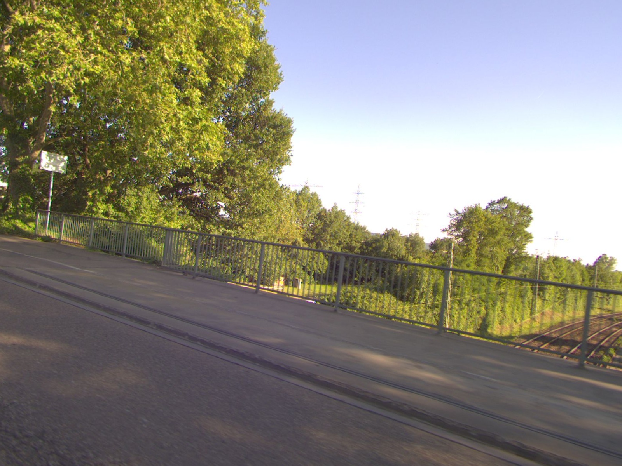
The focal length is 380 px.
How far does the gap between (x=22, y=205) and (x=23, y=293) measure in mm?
13539

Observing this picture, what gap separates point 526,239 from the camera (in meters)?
64.1

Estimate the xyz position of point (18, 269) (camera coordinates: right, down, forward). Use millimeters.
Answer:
(-6707, 807, 8516)

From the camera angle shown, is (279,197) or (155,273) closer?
(155,273)

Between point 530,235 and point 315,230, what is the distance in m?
35.5

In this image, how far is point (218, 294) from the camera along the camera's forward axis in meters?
8.51

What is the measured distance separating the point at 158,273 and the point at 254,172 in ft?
45.6

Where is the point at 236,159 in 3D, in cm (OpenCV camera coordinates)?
(-454, -430, 2325)

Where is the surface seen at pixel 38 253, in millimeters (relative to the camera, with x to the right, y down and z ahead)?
(-8722, 620, 11907)

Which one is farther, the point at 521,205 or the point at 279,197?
the point at 521,205

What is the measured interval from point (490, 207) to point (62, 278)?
65.5 metres

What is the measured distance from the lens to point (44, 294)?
22.6 ft

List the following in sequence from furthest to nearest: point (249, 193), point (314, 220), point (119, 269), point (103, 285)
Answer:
point (314, 220)
point (249, 193)
point (119, 269)
point (103, 285)

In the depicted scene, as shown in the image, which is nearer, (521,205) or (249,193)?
(249,193)

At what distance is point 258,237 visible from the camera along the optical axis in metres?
28.4

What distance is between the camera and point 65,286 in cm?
730

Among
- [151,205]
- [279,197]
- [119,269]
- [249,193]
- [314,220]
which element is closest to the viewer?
[119,269]

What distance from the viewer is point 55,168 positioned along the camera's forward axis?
16348 mm

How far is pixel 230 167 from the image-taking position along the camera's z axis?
910 inches

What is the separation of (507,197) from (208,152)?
56.1 m

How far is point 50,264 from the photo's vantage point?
9.77 meters

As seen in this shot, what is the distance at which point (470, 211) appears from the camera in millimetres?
53447

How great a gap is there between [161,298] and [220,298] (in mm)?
1260
